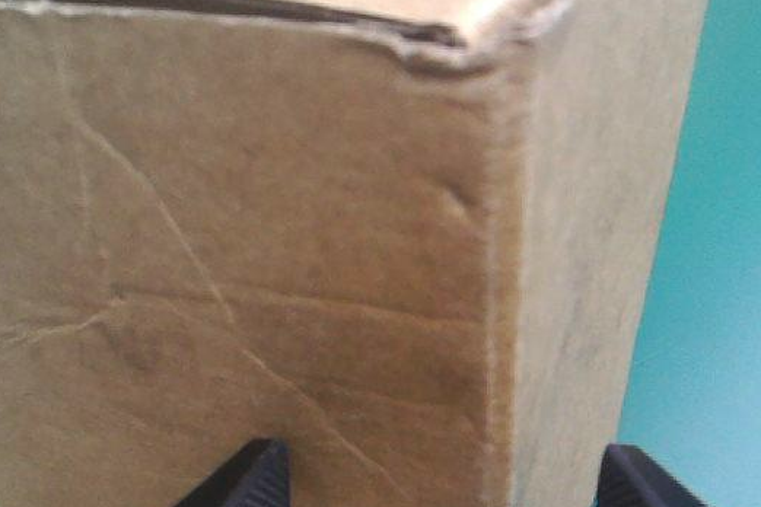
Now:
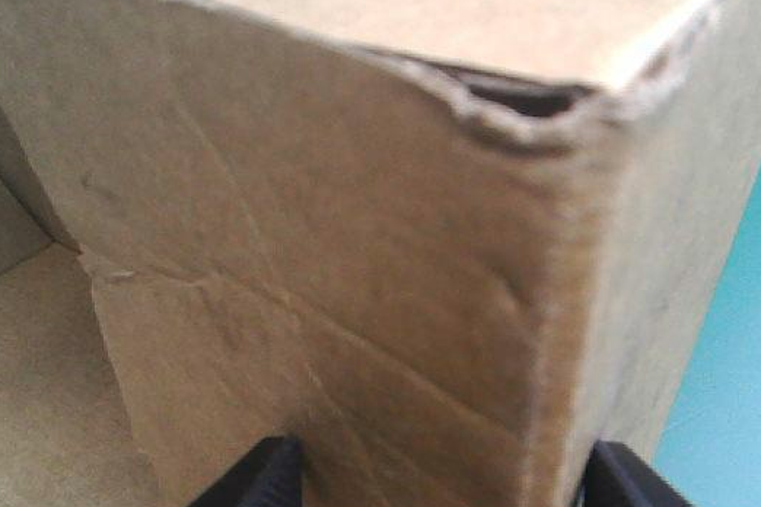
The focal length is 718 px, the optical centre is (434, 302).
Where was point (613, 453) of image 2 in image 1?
on the gripper
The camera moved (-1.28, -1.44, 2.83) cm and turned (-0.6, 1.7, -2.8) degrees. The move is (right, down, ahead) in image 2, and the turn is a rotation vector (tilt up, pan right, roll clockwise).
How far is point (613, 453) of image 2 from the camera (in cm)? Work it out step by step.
Match in image 1: it moves with the camera, so can't triangulate
Estimated depth ≈ 11.2 cm
